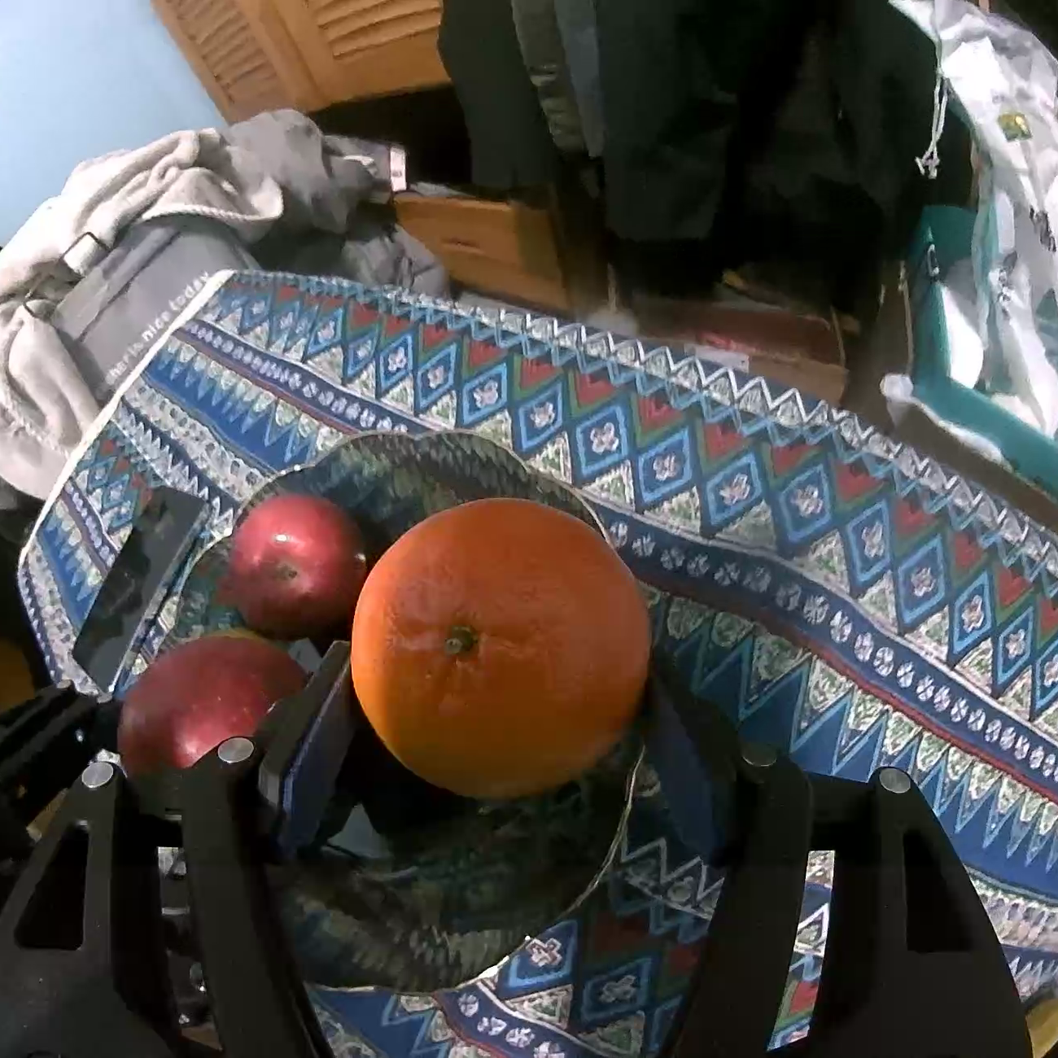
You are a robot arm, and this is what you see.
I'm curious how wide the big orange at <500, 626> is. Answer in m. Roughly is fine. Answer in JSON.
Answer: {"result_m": 0.06}
